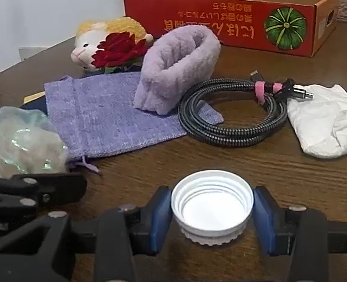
Work out how far the spot at (197,66) is from the camera's viewpoint.
=> 270mm or so.
What's the camera depth reading for the white cap at (211,203)?
=> Maybe 144mm.
Of the spot at (40,86) and the spot at (21,140), which is a longer way from the camera?
=> I'd go with the spot at (40,86).
If I'm looking through this camera, how far away is the spot at (87,266)?
=> Close to 155mm.
How far away does the spot at (17,24) sit from the point where this was shot?
=> 1227mm, roughly.
